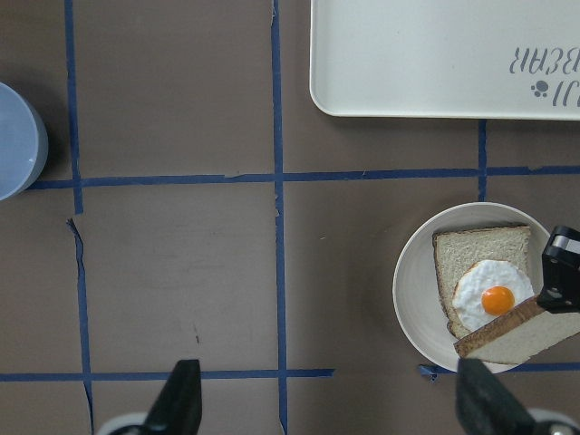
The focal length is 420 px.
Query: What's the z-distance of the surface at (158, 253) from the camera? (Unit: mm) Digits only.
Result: 504
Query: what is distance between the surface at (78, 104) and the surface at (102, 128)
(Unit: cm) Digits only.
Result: 3.9
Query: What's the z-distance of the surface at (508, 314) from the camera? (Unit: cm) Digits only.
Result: 40.1
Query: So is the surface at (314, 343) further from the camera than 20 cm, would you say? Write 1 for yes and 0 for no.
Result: 1
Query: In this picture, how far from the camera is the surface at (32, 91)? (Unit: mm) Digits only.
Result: 494
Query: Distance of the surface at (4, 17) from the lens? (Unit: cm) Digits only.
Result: 48.8
